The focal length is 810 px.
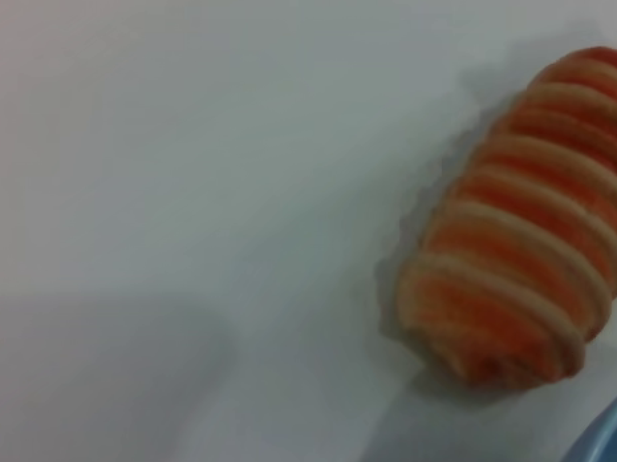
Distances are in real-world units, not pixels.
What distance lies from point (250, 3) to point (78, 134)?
0.306 feet

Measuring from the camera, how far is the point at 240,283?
0.869 feet

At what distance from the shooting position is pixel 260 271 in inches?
10.57

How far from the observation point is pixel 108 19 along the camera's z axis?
1.004 feet

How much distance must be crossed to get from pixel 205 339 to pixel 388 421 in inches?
2.48

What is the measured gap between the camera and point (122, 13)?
0.309 meters

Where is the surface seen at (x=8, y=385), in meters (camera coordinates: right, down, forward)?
(-0.086, 0.044, 0.233)

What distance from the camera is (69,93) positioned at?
11.25 inches

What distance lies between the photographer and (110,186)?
0.891ft

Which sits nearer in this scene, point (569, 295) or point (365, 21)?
point (569, 295)

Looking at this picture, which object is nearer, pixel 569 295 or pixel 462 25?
pixel 569 295

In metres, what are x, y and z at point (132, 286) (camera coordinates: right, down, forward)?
(-0.056, 0.017, 0.256)

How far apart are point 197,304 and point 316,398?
0.048 m

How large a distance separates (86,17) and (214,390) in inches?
5.94

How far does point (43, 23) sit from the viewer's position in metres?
0.298

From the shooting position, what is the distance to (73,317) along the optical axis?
246mm

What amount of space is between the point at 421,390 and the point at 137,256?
101 mm

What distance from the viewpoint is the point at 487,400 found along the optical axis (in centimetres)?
26.4

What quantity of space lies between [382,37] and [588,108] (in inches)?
3.80

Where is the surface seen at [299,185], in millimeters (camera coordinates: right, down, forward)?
(-3, -16, 289)
